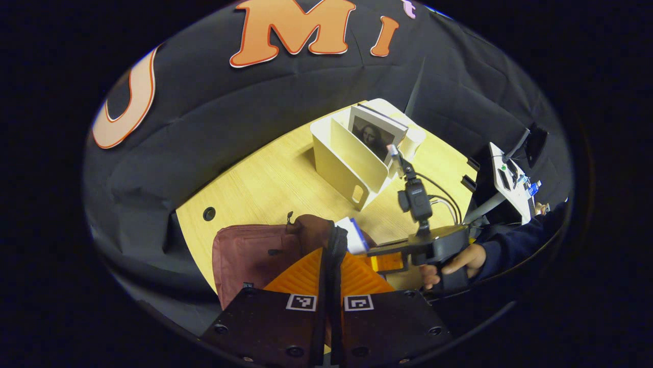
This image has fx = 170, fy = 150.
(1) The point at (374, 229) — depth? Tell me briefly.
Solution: Somewhere near 44.3 cm.
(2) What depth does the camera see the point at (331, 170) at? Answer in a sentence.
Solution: I'd say 45.3 cm.
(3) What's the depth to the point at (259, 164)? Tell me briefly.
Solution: 57.2 cm or so.
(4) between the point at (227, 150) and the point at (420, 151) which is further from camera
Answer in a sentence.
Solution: The point at (420, 151) is deeper.
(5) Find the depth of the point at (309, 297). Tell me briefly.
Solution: Maybe 6.7 cm.
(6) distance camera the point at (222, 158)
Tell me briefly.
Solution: About 46.5 cm.
